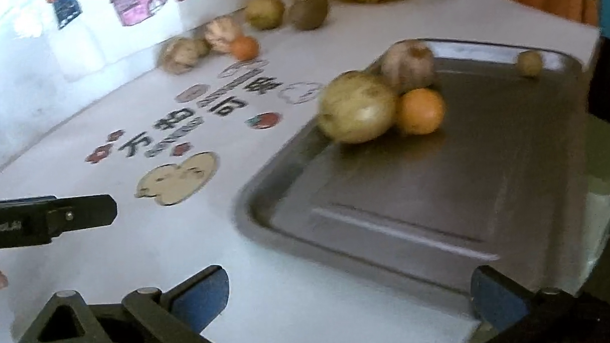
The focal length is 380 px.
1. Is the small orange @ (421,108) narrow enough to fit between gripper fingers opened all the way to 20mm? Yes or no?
No
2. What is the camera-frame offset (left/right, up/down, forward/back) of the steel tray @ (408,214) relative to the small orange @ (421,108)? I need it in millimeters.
16mm to the left, 72mm down and 39mm back
